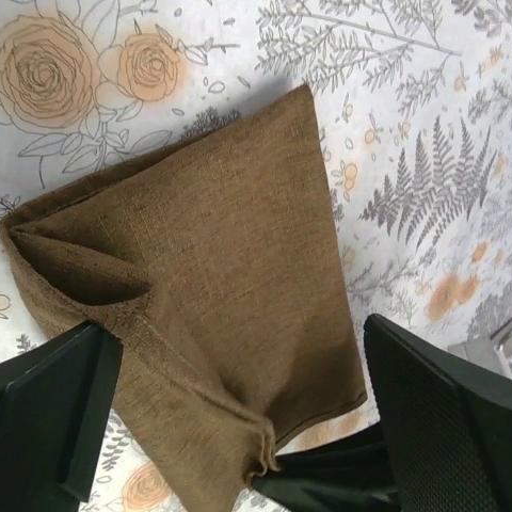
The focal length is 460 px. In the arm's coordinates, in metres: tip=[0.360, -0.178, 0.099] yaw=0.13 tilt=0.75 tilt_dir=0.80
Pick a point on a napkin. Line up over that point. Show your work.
Napkin: pixel (176, 250)
Going straight down, the gripper lands at: (141, 244)
Offset right in the image ≈ 0.017 m
Offset up in the image ≈ -0.007 m
Image right, in the arm's axes = (cos(yaw), sin(yaw)) = (cos(0.13), sin(0.13)) = (0.992, 0.130)
Image up, in the arm's axes = (-sin(yaw), cos(yaw)) = (-0.130, 0.992)
Move = offset right × image right + offset up × image up = 0.017 × (0.992, 0.130) + (-0.007) × (-0.130, 0.992) = (0.018, -0.005) m
Goal = tip + move = (0.360, -0.178) + (0.018, -0.005) = (0.378, -0.183) m
Distance to move = √(0.018² + (-0.005)²) = 0.019 m
Lined up already (within 0.02 m)? 0.019 < 0.02, so yes
